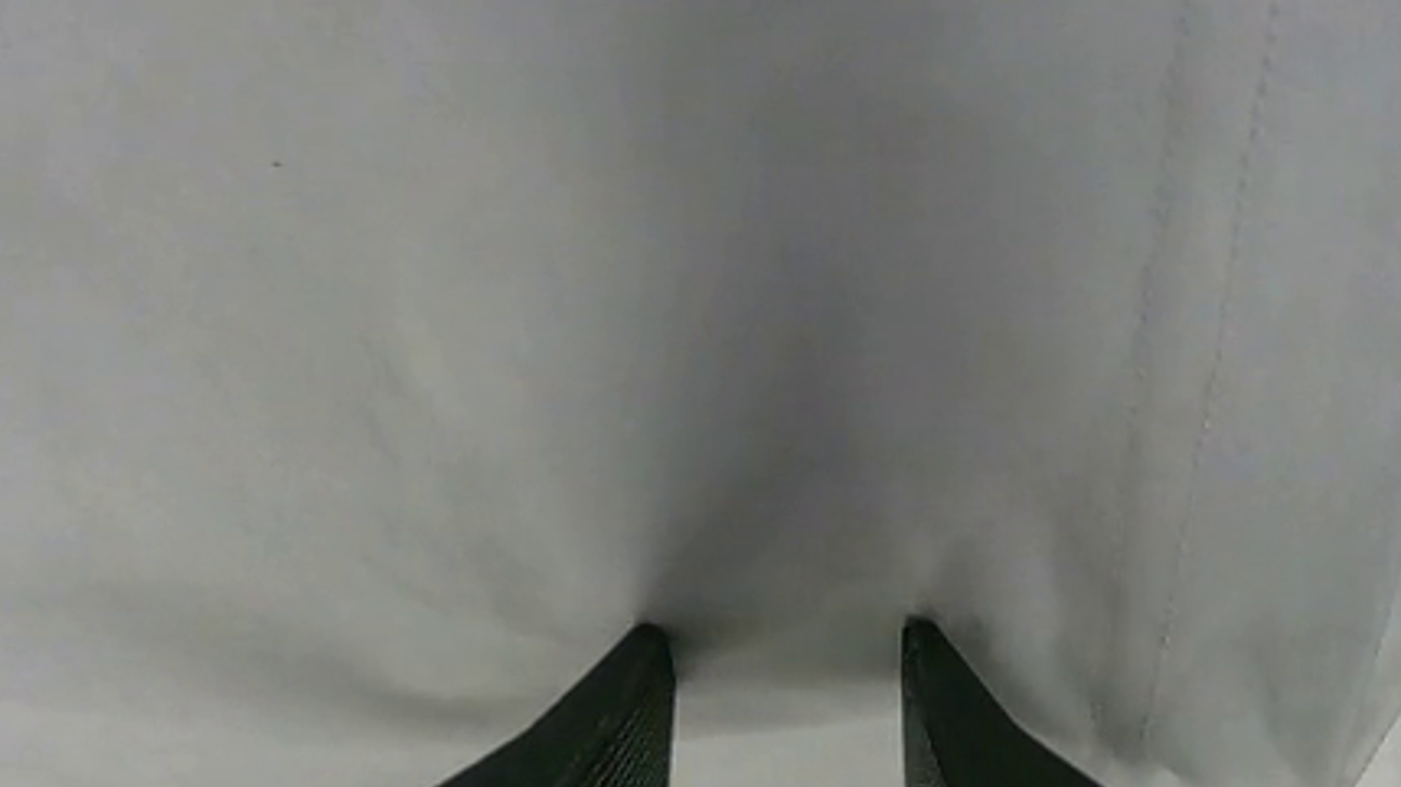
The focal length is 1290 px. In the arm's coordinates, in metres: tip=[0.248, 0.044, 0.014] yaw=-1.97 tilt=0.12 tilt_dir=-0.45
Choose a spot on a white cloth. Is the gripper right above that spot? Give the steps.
White cloth: at (435, 187)
Spot straight below the gripper: (780, 631)
Gap right in the picture ~ -0.027 m
Gap up in the picture ~ 0.061 m
Picture right, in the arm's axes = (cos(yaw), sin(yaw)) = (cos(-1.97), sin(-1.97)) = (-0.389, -0.921)
Picture up, in the arm's axes = (-sin(yaw), cos(yaw)) = (0.921, -0.389)
Move = gap right * picture right + gap up * picture up = -0.027 * (-0.389, -0.921) + 0.061 * (0.921, -0.389) = (0.067, 0.001) m
Target = tip + move = (0.248, 0.044) + (0.067, 0.001) = (0.315, 0.045) m
Distance to move = sqrt(0.067**2 + 0.001**2) = 0.067 m
Lined up (within 0.02 m)? 0.067 >= 0.02, so no
